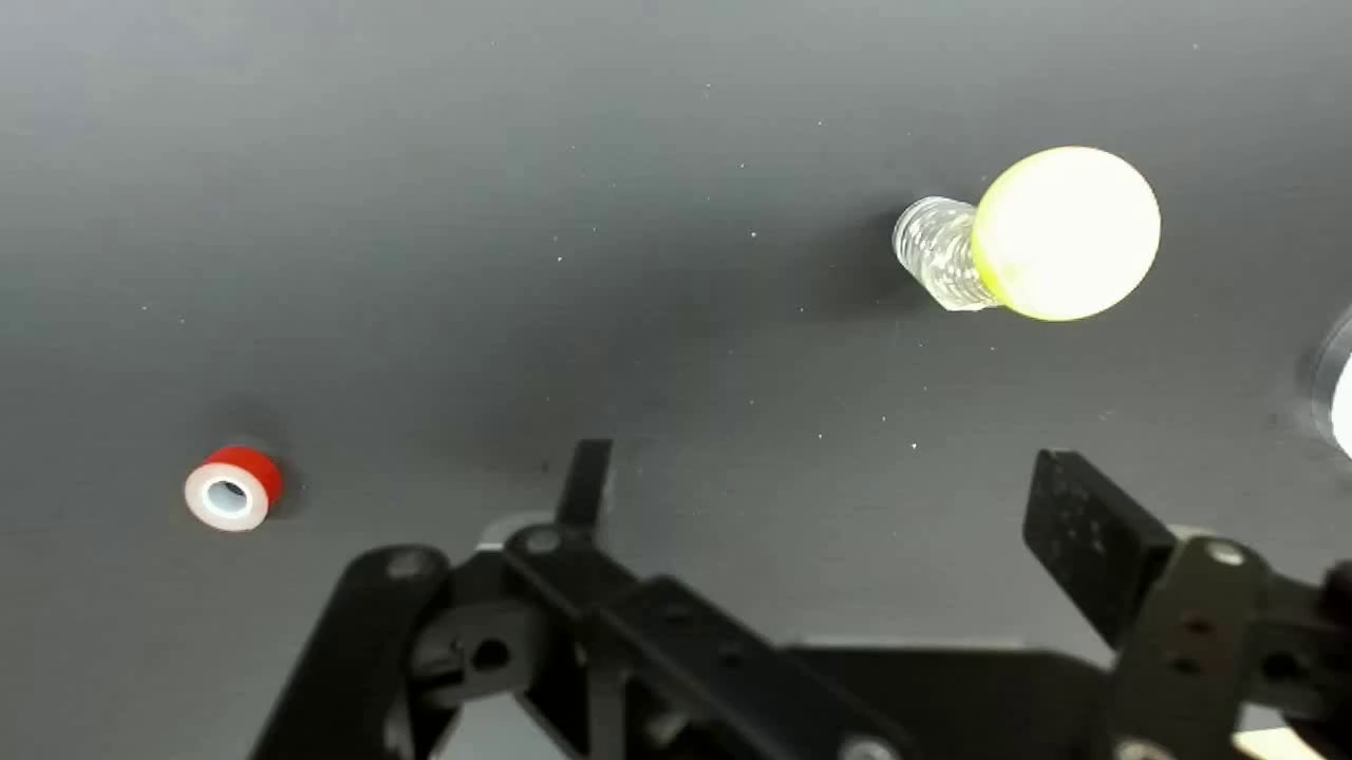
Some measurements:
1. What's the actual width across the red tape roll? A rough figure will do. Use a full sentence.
The estimated width of the red tape roll is 0.06 metres.
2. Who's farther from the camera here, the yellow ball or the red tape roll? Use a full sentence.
Comparing the yellow ball with the red tape roll, the object at greater depth is the red tape roll.
